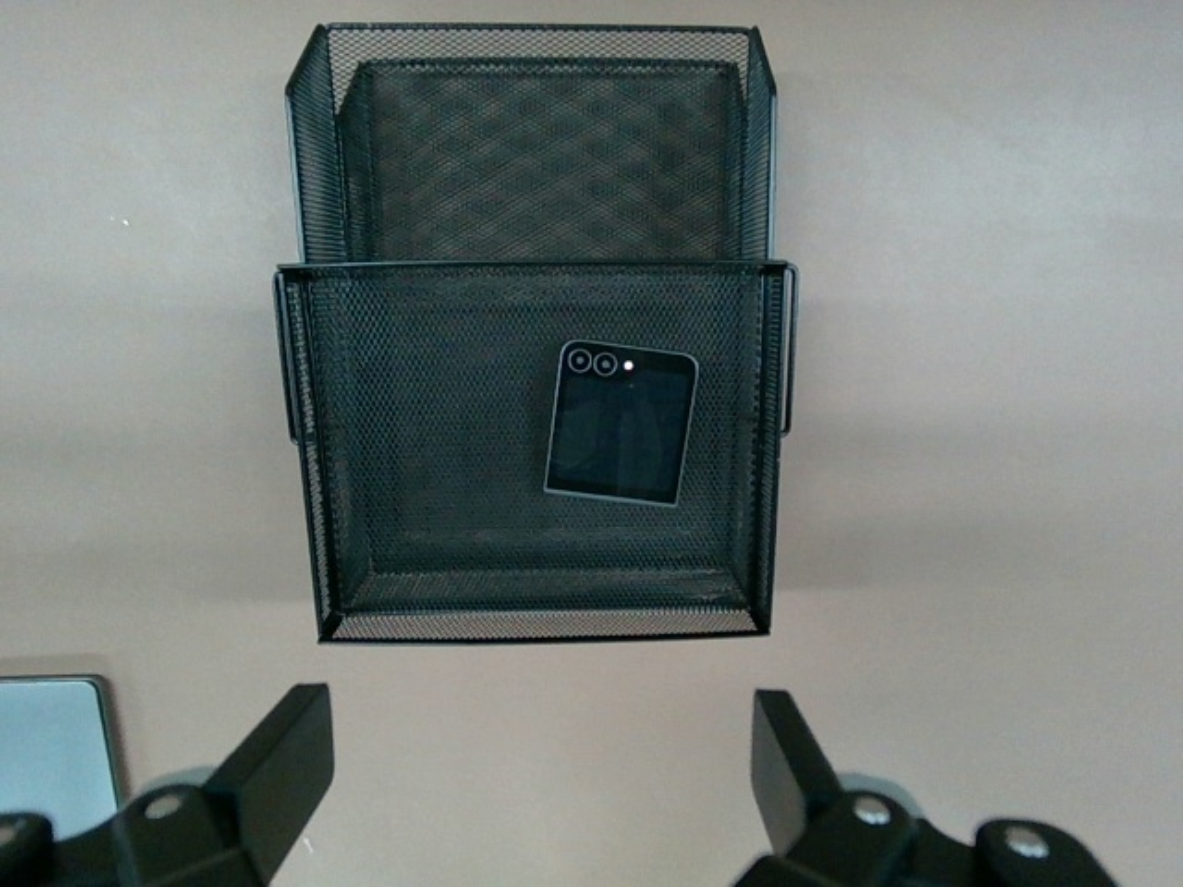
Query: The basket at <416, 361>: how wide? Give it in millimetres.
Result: Roughly 251 millimetres.
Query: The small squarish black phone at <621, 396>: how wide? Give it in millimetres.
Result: Roughly 70 millimetres.
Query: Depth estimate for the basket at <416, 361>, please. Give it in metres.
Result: It's about 0.50 metres away.
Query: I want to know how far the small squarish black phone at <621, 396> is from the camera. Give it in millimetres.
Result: It's roughly 369 millimetres from the lens.
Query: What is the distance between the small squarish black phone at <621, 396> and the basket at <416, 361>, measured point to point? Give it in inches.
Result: My estimate is 8 inches.
